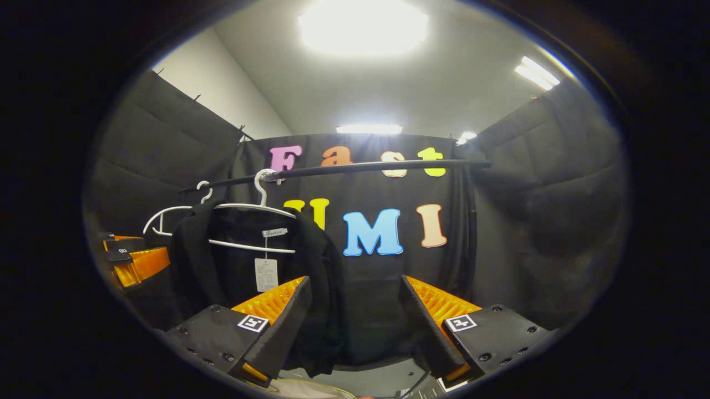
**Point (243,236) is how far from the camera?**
12.6 in

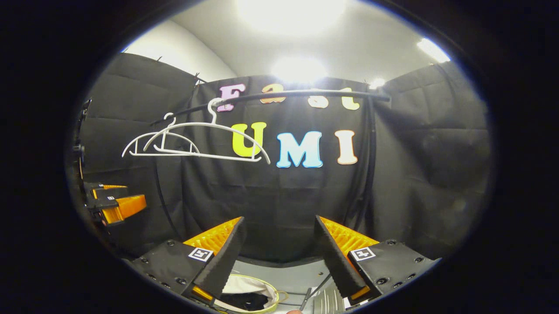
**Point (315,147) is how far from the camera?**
39.5 in

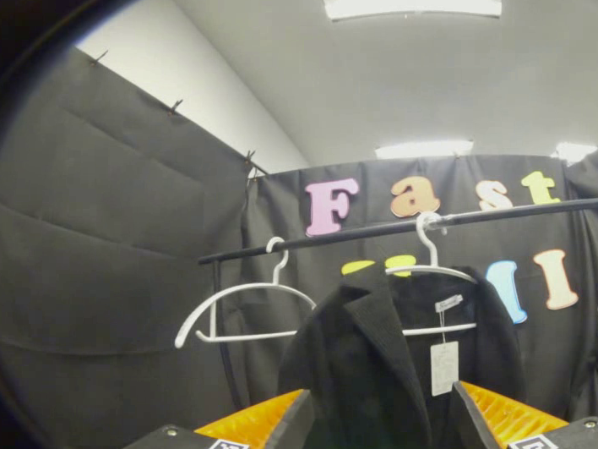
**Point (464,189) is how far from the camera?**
43.5 in

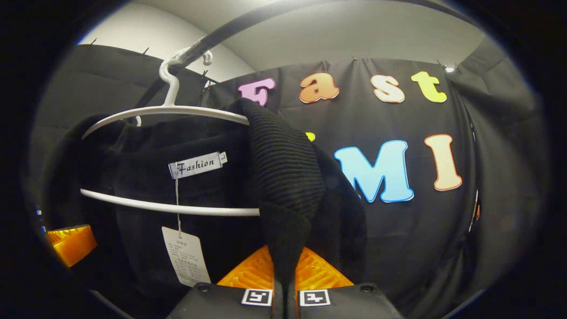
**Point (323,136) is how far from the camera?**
32.5 in

